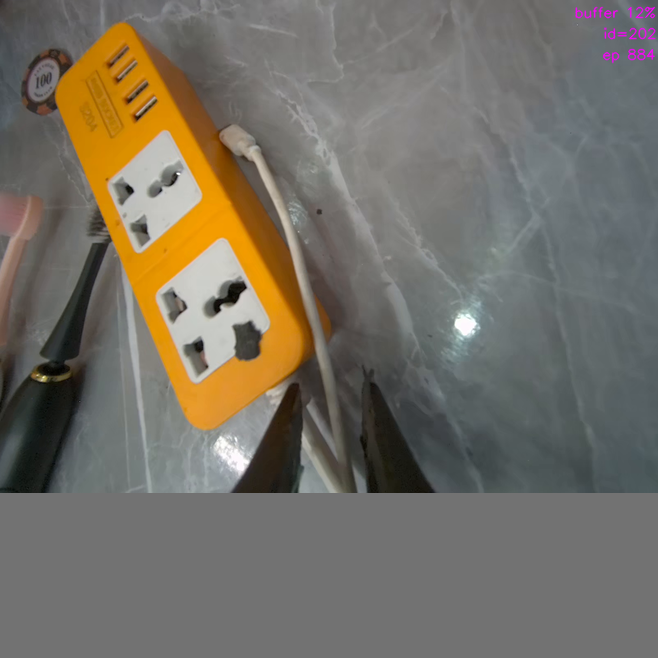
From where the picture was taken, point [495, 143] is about 4 inches away.
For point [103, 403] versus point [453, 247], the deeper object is point [103, 403].
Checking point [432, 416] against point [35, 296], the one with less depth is point [432, 416].
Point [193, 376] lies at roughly 4 inches from the camera.
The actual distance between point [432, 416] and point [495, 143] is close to 4 inches.
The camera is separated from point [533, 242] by 4 inches.
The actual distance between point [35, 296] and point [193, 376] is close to 5 inches.
